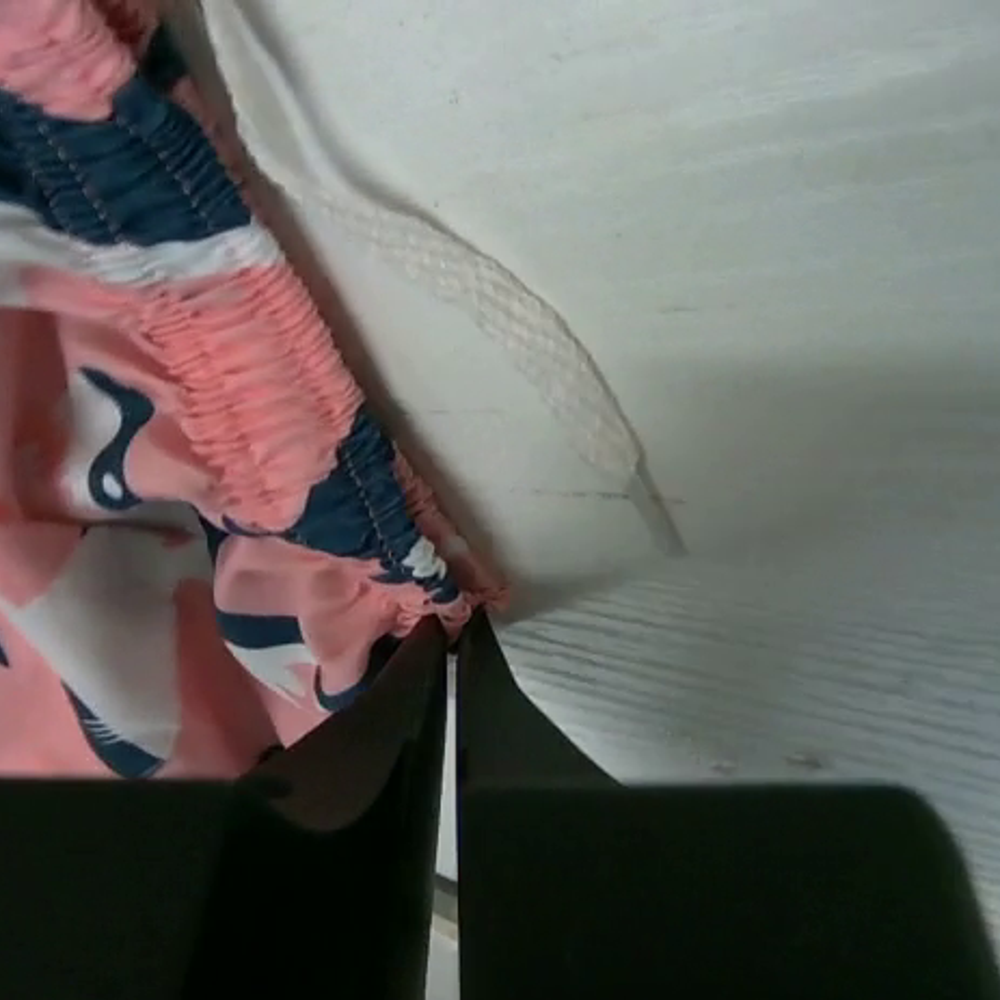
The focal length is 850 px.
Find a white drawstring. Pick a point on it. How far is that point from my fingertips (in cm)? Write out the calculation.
Where the fingertips would meet: pixel (457, 625), depth ≈ 14.9 cm
White drawstring: pixel (288, 152), depth ≈ 10.7 cm
Ahead = object depth - fingertip depth = 10.7 - 14.9 = -4.2 cm
Right of the fingertips ≈ -2.0 cm
Down from the fingertips ≈ -6.5 cm
Total distance = sqrt(ahead^2 + right^2 + down^2) = sqrt((-4.2)^2 + (-2.0)^2 + (-6.5)^2) = 8.0 cm
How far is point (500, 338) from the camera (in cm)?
10.9
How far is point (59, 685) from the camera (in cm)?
18.1
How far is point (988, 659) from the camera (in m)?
0.102
